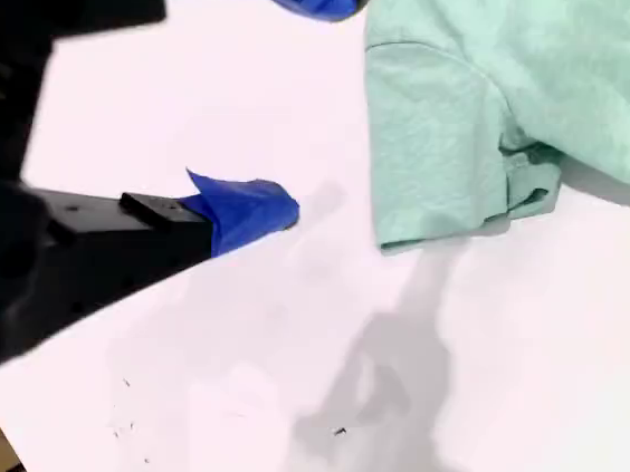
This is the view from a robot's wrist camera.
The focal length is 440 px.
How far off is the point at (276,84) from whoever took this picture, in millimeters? I'd say 199 millimeters.
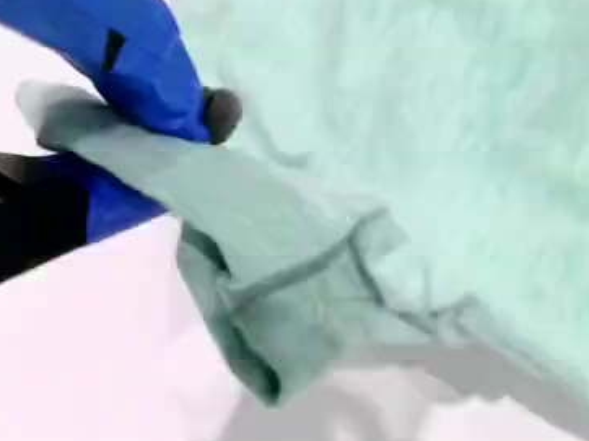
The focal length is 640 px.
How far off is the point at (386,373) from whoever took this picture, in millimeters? I'd say 122 millimeters.
